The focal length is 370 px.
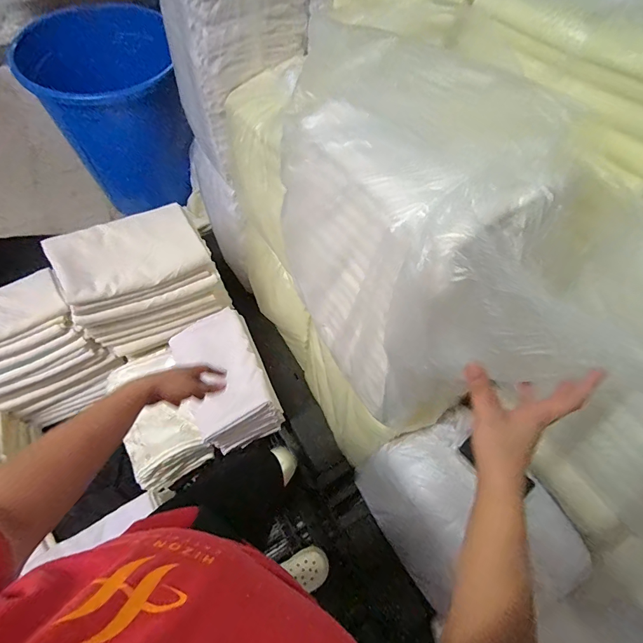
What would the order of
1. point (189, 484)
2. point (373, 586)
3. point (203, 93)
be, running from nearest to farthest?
1. point (203, 93)
2. point (373, 586)
3. point (189, 484)

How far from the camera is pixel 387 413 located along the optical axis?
0.729 m

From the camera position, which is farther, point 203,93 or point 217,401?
point 217,401

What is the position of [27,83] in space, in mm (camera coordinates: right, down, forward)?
(-1162, -941, 1462)

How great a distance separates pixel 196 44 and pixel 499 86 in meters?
0.755

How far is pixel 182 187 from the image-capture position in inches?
76.95

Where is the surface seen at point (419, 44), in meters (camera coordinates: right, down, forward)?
(0.132, -0.372, 0.497)

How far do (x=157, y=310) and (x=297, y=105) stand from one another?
0.755 meters

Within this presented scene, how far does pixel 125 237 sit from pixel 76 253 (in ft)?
0.430

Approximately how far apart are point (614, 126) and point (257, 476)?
4.363 ft

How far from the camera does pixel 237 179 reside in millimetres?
1063

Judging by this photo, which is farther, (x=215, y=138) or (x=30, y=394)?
(x=30, y=394)

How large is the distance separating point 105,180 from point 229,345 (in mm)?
1229

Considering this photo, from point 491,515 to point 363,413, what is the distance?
61.9cm

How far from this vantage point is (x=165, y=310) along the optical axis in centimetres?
116.4

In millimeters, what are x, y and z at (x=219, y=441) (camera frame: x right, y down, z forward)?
(-329, 387, 1194)

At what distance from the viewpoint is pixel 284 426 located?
142.4 cm

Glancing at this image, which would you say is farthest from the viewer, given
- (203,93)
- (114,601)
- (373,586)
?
(373,586)

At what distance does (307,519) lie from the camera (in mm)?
1292

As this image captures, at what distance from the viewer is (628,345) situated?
1.240ft

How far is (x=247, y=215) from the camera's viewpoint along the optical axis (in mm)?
1135

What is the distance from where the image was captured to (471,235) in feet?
1.374

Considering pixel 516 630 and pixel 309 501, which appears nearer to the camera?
pixel 516 630
